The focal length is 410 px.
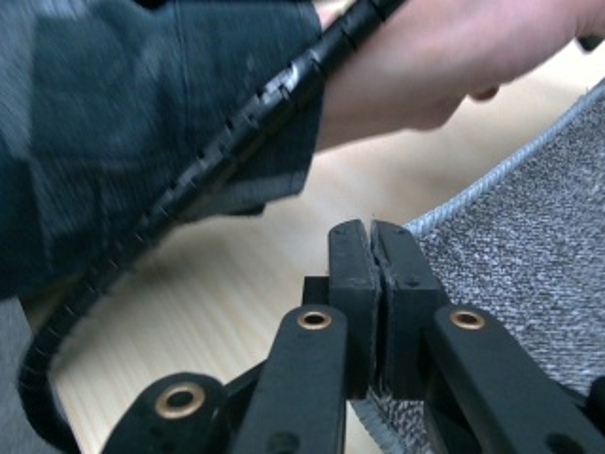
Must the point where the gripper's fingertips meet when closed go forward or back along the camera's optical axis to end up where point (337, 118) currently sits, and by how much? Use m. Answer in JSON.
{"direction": "forward", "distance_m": 0.048}

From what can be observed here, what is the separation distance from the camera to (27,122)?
12.9cm

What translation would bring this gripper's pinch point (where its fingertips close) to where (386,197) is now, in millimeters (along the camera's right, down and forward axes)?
(32, -23, 124)

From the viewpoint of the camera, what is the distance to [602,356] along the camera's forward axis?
0.150m

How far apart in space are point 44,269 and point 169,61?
0.091 meters

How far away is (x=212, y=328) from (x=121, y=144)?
8.7 centimetres

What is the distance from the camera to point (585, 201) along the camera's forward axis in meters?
0.191

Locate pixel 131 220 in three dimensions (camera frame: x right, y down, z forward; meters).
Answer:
(-0.061, -0.002, 0.152)

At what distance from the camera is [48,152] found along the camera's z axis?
0.132 meters

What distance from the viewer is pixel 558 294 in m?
0.164

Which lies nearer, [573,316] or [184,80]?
[184,80]

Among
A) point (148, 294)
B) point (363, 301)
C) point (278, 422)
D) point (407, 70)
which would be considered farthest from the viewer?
point (148, 294)

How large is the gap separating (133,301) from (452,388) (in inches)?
6.65

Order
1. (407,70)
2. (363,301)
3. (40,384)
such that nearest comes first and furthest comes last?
(363,301)
(407,70)
(40,384)

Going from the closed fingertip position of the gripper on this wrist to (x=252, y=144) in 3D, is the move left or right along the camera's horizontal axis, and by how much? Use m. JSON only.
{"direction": "left", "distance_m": 0.033}

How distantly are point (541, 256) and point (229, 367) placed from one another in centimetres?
14.2

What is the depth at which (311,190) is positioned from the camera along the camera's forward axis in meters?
0.244

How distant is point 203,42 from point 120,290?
125 mm

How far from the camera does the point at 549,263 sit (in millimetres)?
171

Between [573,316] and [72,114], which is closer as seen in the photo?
[72,114]

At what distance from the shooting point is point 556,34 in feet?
0.496

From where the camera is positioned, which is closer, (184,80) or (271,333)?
(184,80)

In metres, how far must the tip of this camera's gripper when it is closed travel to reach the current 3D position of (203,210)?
0.070

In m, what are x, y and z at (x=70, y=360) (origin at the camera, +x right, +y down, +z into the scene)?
(-0.096, 0.056, 0.178)

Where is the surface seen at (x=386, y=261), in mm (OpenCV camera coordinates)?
(18, 8, 88)

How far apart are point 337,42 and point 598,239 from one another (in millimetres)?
150

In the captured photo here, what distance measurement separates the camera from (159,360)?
175 millimetres
